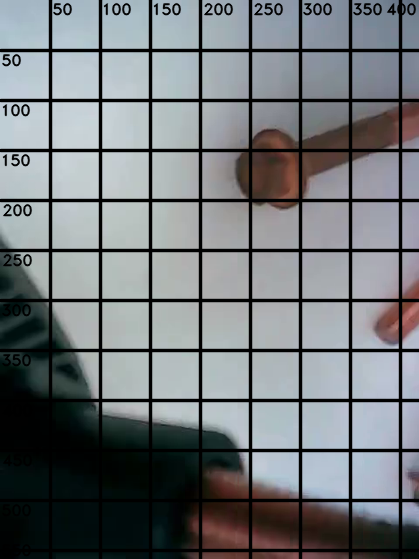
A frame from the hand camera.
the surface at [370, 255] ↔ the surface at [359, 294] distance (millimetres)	20
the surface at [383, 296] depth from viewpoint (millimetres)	194
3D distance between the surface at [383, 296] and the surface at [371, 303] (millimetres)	7
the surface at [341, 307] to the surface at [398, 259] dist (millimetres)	36
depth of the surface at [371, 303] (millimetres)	195
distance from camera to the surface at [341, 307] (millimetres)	196
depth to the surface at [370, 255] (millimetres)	198
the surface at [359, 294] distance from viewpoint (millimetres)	196
